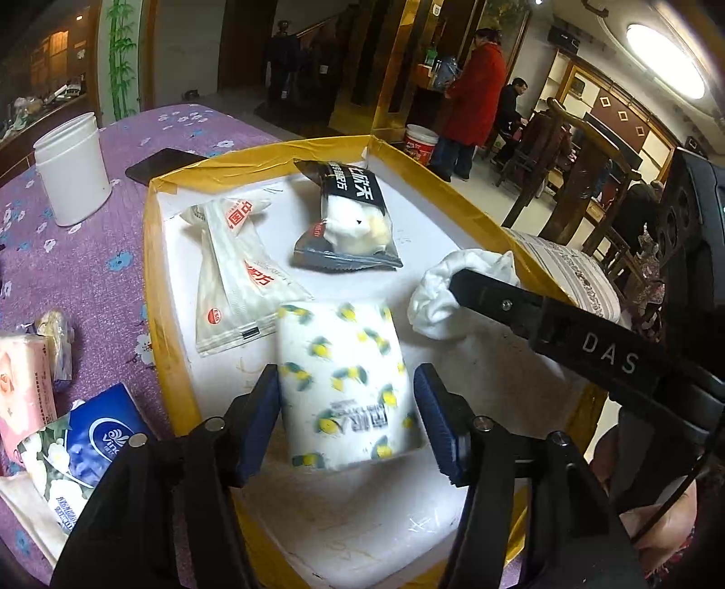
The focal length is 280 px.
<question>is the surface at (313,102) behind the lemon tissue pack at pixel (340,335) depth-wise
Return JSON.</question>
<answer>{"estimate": true}</answer>
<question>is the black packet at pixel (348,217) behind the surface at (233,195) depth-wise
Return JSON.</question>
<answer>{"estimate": false}</answer>
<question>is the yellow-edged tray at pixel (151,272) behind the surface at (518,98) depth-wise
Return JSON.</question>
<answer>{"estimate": false}</answer>
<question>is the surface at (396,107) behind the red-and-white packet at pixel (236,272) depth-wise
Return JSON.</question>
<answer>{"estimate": true}</answer>
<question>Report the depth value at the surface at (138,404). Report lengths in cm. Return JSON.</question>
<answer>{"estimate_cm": 11.4}</answer>
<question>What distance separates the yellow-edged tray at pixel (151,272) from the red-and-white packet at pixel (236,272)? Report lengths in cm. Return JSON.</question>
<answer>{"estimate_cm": 5.1}</answer>
